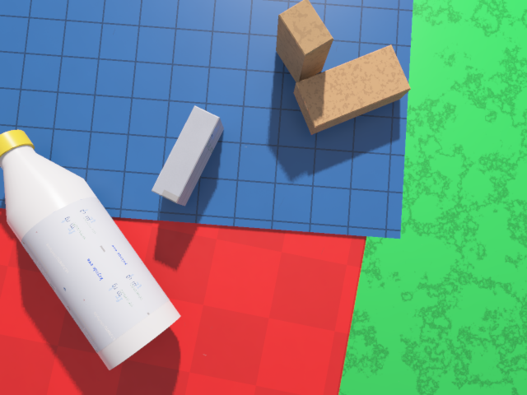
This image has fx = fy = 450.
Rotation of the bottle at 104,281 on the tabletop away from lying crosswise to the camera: 54 deg
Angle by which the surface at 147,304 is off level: 48 deg
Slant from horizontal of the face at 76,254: 10 deg
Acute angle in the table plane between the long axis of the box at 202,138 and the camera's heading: 25 deg
